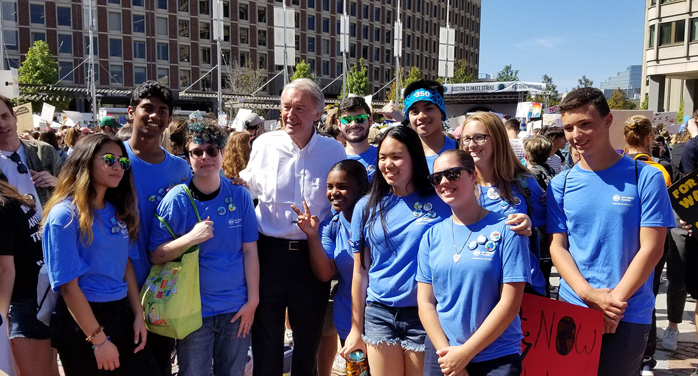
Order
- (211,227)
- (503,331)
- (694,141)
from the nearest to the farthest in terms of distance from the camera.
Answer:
(503,331) < (211,227) < (694,141)

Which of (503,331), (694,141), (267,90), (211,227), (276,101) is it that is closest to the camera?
(503,331)

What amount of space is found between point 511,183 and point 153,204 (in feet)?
7.68

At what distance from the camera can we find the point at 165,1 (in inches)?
2264

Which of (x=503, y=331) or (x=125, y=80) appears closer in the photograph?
(x=503, y=331)

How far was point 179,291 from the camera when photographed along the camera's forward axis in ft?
10.1

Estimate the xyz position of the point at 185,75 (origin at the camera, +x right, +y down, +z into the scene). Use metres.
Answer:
(-18.95, -13.09, 59.75)

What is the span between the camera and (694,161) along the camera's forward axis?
502 cm

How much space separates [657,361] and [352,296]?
3.54 metres

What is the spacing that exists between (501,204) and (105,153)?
2.38 metres

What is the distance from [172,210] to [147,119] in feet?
2.24

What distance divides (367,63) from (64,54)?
36.3 metres

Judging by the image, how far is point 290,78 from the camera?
178ft

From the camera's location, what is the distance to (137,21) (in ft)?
185

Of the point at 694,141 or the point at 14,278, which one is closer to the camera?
the point at 14,278

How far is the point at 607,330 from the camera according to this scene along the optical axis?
2.96 metres

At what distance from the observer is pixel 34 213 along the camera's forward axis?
3223mm

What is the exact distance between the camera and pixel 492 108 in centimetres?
3331

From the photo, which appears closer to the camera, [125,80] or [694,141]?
[694,141]

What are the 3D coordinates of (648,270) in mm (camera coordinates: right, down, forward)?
(1669, 462, 2867)

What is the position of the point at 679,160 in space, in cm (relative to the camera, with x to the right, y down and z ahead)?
(347, -29, 541)

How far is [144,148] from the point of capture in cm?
346

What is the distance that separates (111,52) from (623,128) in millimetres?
59173
